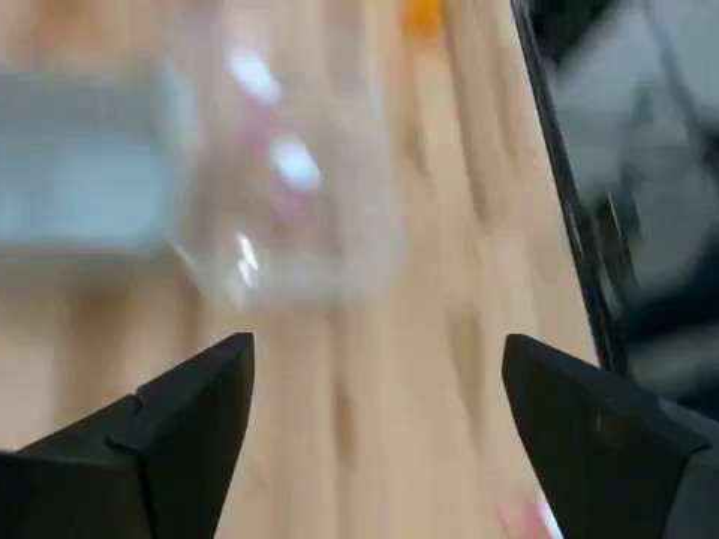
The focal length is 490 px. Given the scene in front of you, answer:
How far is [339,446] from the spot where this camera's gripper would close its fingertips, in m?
0.243

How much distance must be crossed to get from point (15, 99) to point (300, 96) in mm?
218

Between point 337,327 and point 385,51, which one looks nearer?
point 337,327

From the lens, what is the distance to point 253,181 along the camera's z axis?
15.22 inches

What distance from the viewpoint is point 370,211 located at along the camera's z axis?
16.05 inches

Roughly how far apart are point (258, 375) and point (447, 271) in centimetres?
17.6

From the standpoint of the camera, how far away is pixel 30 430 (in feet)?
0.923

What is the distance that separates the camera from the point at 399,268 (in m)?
0.395

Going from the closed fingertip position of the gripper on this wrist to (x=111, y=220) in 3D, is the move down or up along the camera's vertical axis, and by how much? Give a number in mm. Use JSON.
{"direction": "up", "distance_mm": 55}

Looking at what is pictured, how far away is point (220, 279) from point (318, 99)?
0.635 ft

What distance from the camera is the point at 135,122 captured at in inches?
14.16

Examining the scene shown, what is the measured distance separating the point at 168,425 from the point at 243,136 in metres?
0.367

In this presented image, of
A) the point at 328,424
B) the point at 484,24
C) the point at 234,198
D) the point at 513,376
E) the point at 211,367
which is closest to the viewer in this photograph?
the point at 211,367

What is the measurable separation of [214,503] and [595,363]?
40.3 centimetres

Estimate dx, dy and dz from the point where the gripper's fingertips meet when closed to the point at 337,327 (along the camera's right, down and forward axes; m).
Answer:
(-0.023, 0.023, 0.252)

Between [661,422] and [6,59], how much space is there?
473mm

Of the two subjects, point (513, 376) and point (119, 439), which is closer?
point (119, 439)

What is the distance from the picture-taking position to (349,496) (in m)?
0.320

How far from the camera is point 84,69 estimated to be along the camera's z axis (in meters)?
0.383

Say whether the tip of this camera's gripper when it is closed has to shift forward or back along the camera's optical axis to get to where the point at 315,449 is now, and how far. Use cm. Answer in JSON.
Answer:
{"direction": "forward", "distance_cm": 21.5}

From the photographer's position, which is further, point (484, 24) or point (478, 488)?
point (484, 24)

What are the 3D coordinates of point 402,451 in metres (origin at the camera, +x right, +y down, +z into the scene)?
(0.030, 0.128, 0.341)

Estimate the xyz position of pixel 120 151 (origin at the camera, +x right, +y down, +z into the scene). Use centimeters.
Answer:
(-18.2, -8.9, 36.3)

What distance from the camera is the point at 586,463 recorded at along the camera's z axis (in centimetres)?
7.7

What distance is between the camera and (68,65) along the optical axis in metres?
0.379

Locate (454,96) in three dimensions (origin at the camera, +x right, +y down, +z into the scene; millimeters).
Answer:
(94, -172, 487)

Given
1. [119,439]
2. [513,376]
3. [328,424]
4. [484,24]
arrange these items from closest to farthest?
[119,439], [513,376], [328,424], [484,24]
